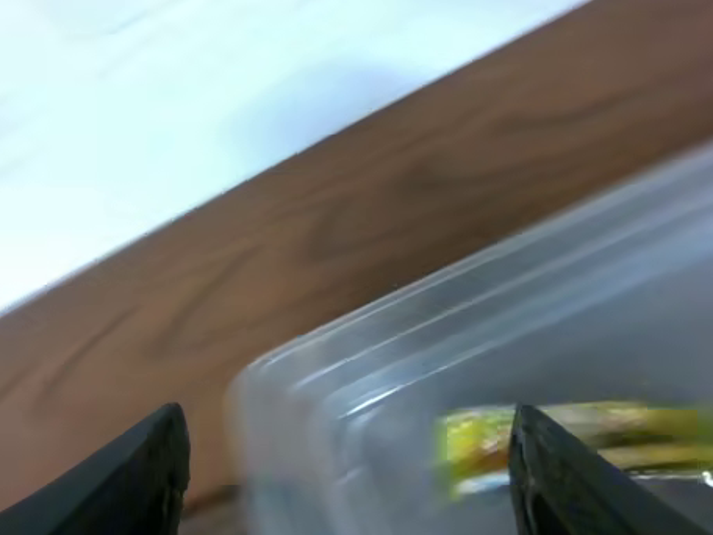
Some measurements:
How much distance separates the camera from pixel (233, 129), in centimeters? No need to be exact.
37
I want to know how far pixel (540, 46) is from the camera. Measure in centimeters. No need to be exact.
40
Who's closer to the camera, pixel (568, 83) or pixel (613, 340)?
pixel (613, 340)
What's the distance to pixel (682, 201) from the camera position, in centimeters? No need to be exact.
24
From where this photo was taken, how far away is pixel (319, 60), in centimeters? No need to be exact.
36
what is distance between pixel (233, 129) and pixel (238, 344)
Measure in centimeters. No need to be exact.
16
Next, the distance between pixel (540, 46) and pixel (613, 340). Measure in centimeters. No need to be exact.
24
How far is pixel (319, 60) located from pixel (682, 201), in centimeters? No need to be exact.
24
